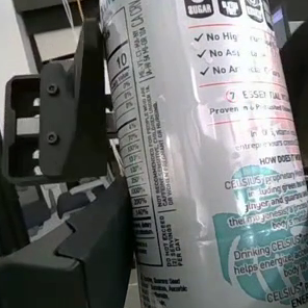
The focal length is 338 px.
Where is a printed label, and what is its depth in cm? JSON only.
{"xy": [201, 104], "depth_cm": 8.6}
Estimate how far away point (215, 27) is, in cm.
9.0
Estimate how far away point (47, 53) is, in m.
3.21
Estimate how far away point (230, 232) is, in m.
0.08
